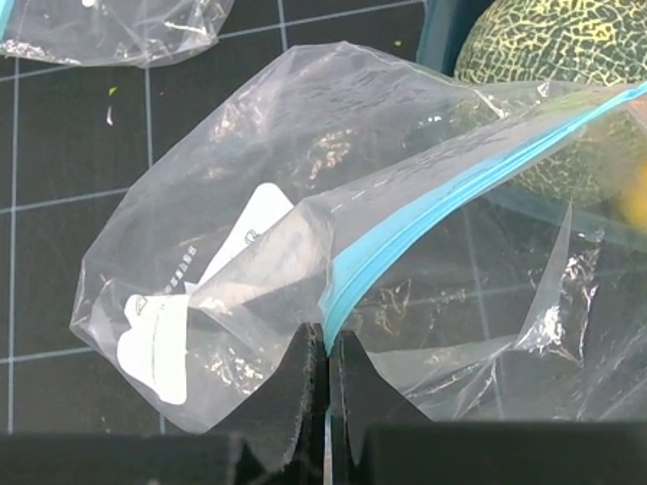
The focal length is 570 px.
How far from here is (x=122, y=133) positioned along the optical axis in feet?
1.360

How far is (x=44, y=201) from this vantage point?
0.408 m

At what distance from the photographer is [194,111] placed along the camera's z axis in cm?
41.1

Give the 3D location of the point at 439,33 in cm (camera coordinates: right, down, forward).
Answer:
(6.4, -11.5, 31.6)

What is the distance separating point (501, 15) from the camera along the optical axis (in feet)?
0.910

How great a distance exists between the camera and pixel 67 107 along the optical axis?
1.401ft

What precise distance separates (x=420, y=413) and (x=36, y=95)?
435 mm

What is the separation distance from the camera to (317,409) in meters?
0.103

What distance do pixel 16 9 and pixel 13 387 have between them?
0.868 ft

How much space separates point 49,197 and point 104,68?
105 mm

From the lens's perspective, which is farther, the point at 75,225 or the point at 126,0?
the point at 126,0

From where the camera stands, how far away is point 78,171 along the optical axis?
0.411 metres

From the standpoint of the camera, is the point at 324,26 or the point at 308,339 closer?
the point at 308,339

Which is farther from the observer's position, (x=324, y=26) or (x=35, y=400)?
(x=324, y=26)

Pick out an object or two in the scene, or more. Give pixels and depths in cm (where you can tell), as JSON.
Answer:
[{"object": "melon", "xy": [563, 26], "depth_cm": 25.9}, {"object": "zip-top bag", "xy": [311, 142]}, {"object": "blue dish", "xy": [441, 19], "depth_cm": 31.9}, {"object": "teal zipper", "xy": [485, 168]}]

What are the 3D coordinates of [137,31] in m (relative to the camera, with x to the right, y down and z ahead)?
(-0.132, -0.150, 0.415)

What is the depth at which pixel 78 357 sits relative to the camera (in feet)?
1.219

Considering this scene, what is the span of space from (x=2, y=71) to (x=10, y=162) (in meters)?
0.078
